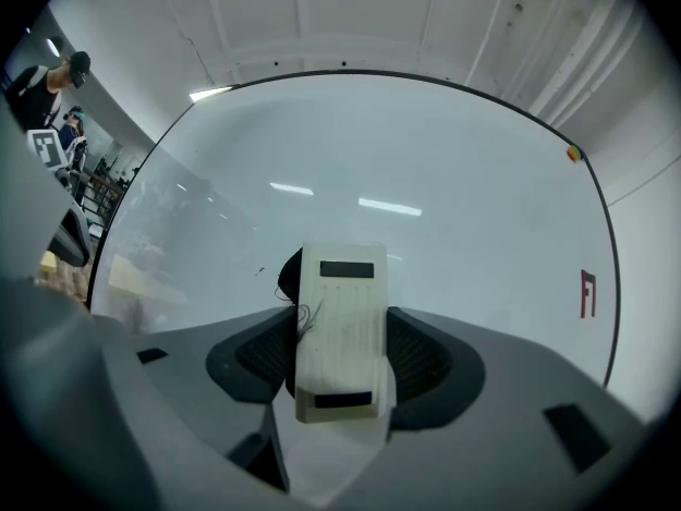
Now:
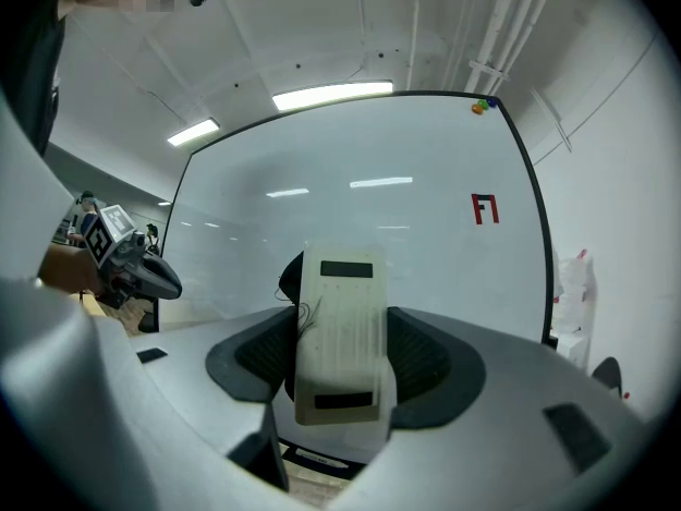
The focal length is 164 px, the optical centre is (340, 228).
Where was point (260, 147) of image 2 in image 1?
[273, 100]
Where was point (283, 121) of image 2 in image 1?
[319, 78]
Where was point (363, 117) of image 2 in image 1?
[444, 102]
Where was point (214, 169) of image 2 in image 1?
[204, 119]
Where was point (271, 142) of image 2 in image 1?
[292, 96]
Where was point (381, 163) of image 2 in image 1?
[480, 175]
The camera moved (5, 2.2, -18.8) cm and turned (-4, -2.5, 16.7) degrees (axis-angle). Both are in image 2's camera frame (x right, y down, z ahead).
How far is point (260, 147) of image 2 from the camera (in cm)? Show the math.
Match in image 1: (273, 100)
Lens distortion: too large to triangulate
Estimated depth ≈ 44.1 cm
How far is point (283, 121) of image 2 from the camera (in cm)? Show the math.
Match in image 1: (319, 78)
Lens distortion: too large to triangulate
Estimated depth ≈ 44.5 cm
